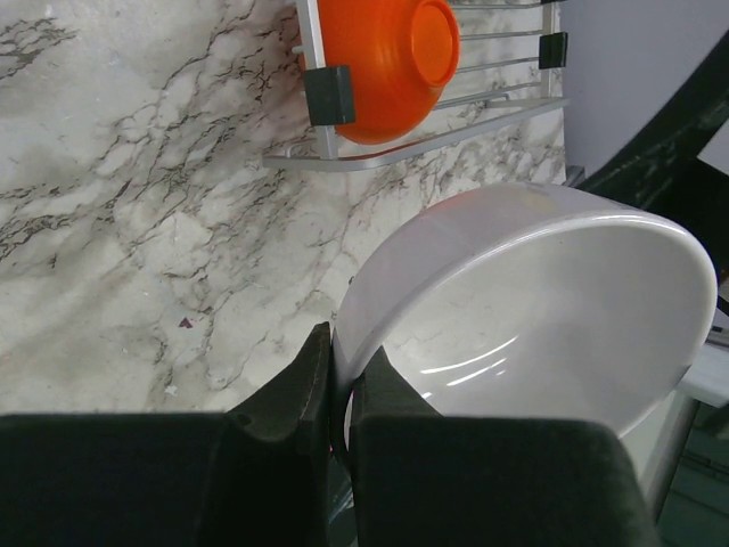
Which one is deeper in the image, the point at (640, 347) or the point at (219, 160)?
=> The point at (219, 160)
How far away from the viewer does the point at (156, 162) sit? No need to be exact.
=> 10 inches
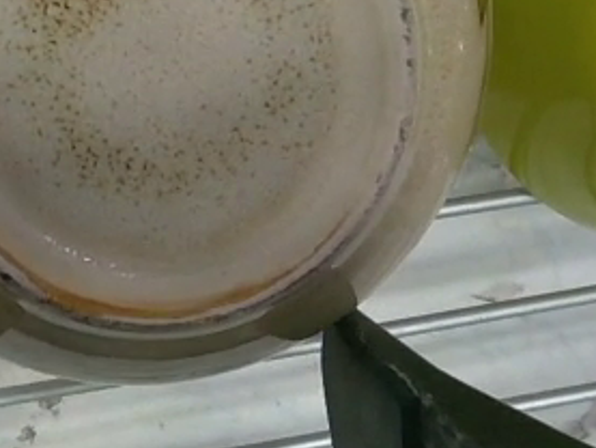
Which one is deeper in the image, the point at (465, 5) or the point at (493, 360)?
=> The point at (493, 360)
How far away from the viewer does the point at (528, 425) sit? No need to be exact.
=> 4 inches
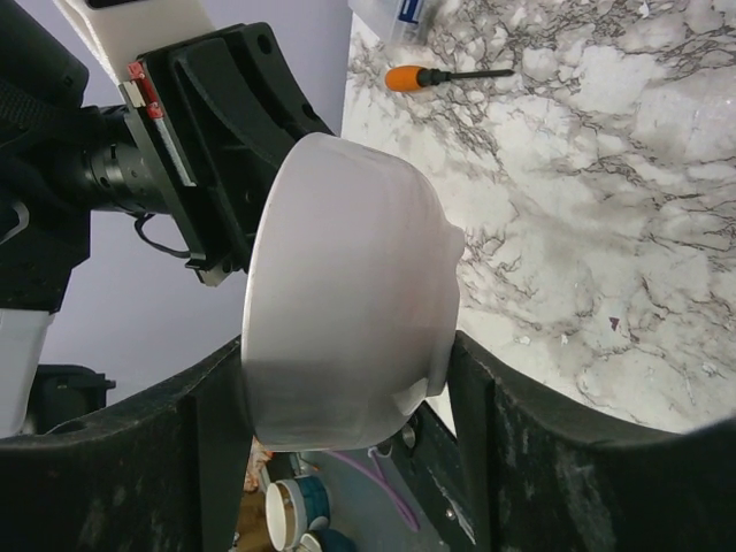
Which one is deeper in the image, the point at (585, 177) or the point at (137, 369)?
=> The point at (137, 369)
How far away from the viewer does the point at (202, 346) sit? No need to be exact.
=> 32 inches
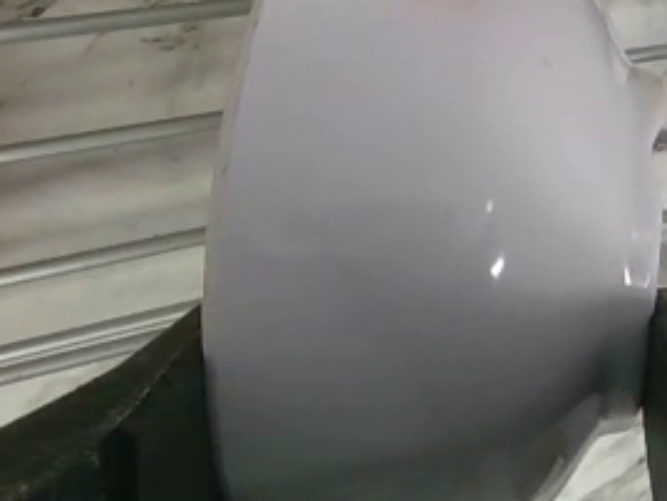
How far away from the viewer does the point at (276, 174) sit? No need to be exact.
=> 4 inches
